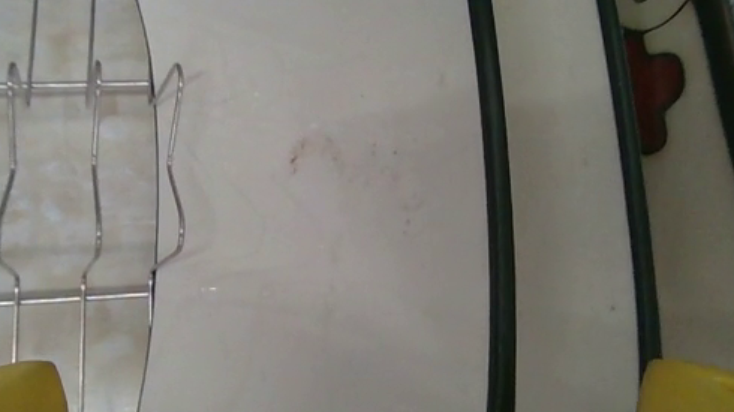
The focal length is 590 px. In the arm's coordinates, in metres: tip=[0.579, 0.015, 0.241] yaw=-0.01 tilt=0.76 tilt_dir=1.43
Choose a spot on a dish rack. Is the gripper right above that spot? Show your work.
Dish rack: pixel (17, 95)
Spot straight below the gripper: (320, 374)
Error right in the picture ≈ -0.157 m
Error up in the picture ≈ 0.142 m
Picture right, in the arm's axes = (cos(yaw), sin(yaw)) = (cos(-0.01), sin(-0.01)) = (1.000, -0.010)
Picture up, in the arm's axes = (-sin(yaw), cos(yaw)) = (0.010, 1.000)
Move = error right · picture right + error up · picture up = -0.157 · (1.000, -0.010) + 0.142 · (0.010, 1.000) = (-0.156, 0.144) m
New position = tip + move = (0.579, 0.015) + (-0.156, 0.144) = (0.423, 0.159) m
Distance to move = √((-0.156)² + 0.144²) = 0.212 m
Lined up (within 0.02 m)? 0.212 ≥ 0.02, so no
